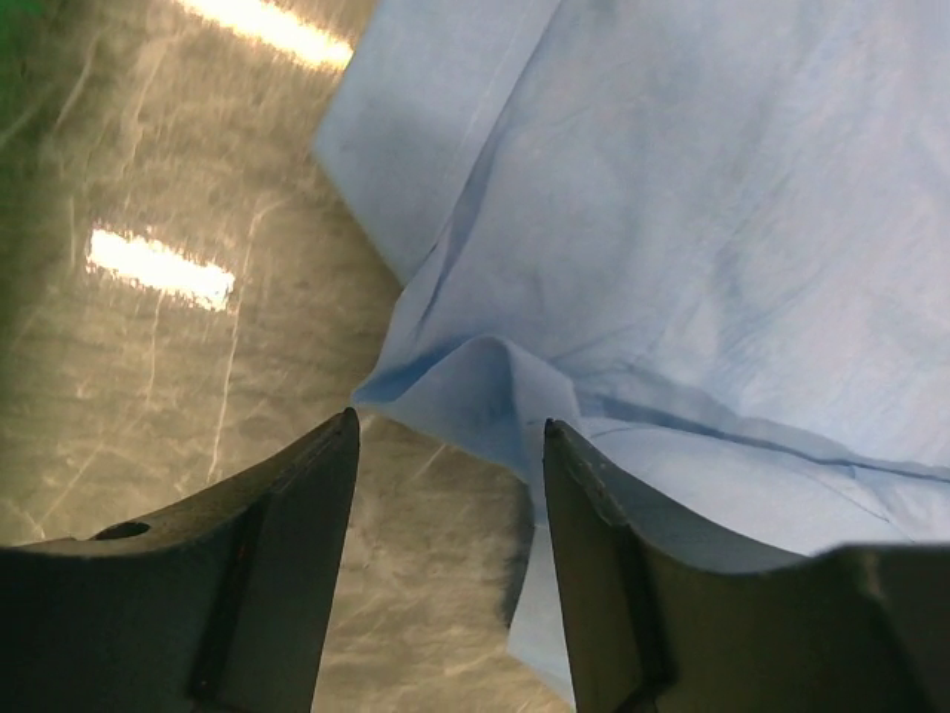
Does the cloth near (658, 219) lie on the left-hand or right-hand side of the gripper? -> Right!
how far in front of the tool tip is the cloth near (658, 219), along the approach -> It's 0.081 m.
